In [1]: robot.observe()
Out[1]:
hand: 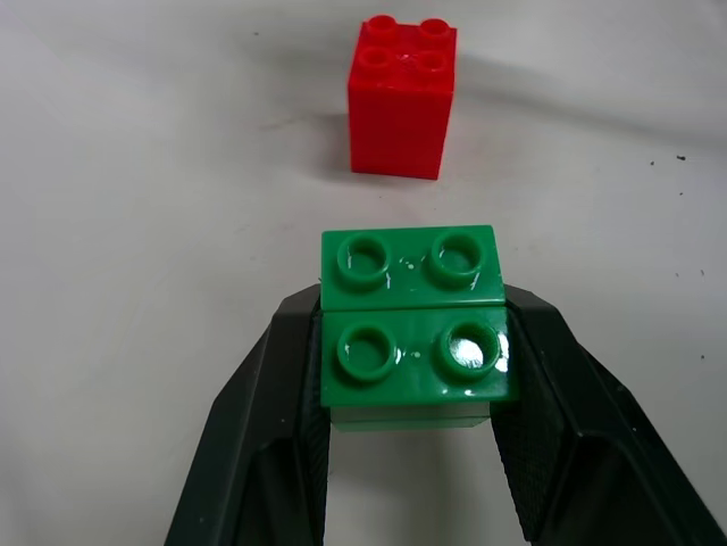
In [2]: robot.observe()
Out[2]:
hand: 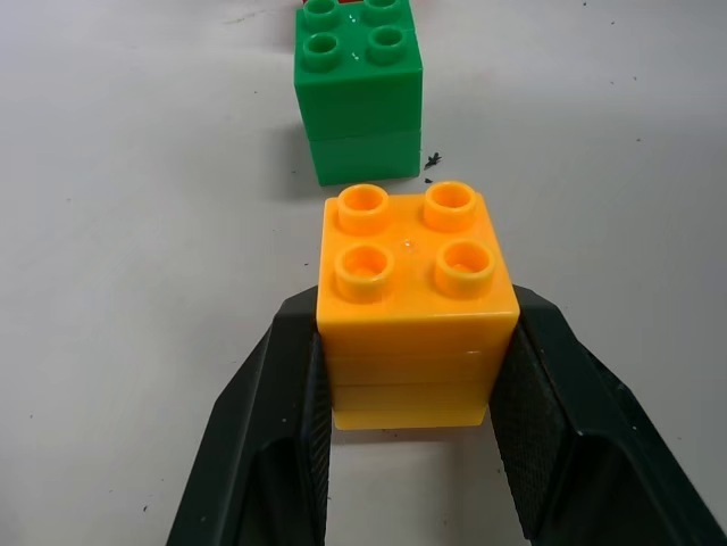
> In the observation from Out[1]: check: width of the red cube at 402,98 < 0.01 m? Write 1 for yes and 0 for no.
0
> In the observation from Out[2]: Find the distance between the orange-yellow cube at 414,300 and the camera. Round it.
~0.07 m.
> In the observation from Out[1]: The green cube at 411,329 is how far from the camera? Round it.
~0.08 m.
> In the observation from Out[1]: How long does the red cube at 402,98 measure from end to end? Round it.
~0.04 m.
